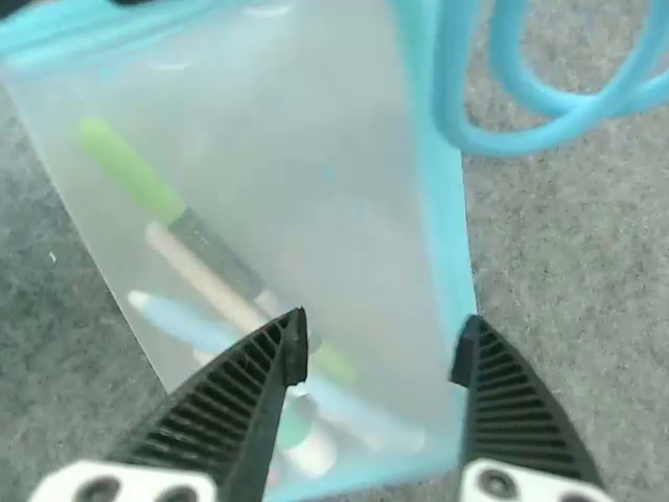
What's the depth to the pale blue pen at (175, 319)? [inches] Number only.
9.2
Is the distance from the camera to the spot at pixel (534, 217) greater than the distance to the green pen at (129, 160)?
Yep.
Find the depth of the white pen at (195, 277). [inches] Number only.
9.3
